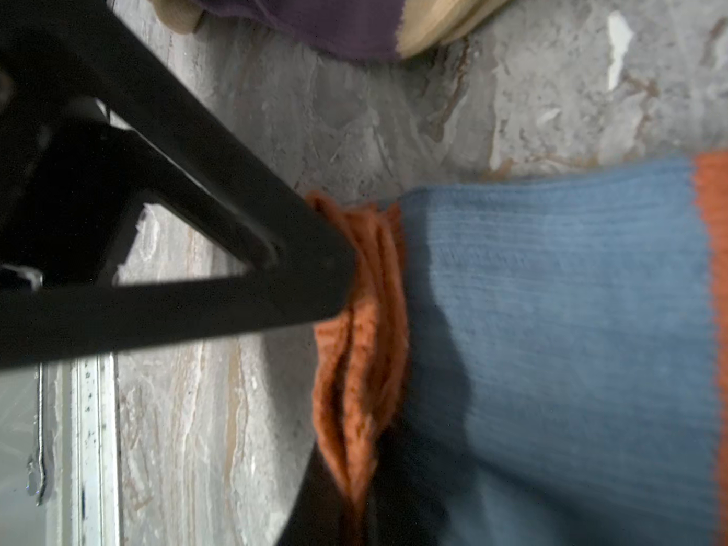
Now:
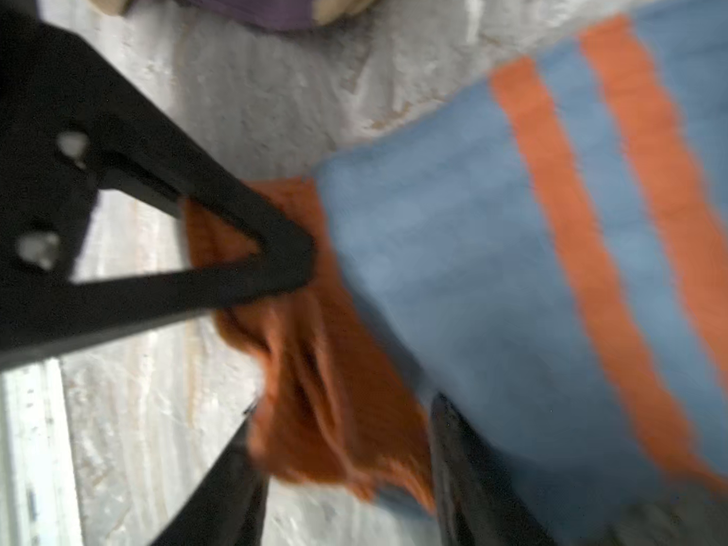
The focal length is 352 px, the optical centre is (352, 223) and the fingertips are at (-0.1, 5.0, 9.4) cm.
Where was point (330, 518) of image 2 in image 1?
out of view
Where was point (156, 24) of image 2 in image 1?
[225, 45]
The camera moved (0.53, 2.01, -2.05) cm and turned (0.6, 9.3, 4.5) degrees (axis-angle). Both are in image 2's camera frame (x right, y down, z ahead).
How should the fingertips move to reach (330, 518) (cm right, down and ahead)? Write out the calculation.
Match in image 1: out of view, so can't triangulate
Depth ~ 11.4 cm
Right of the camera ~ -0.7 cm
Down from the camera ~ 9.0 cm
Offset = (right, down, depth) - fingertips = (-0.7, 9.0, 11.4) - (-0.1, 5.0, 9.4) = (-0.6, 4.0, 2.0) cm
Between the fingers? no
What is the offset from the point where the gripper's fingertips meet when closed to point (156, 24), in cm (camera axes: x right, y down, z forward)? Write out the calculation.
Match in image 1: (225, 45)
Lens distortion: small, but non-square pixels can throw off triangulation
Depth ~ 17.2 cm
Right of the camera ~ -9.5 cm
Down from the camera ~ -9.1 cm
Offset = (right, down, depth) - fingertips = (-9.5, -9.1, 17.2) - (-0.1, 5.0, 9.4) = (-9.4, -14.1, 7.8) cm
Between the fingers? no
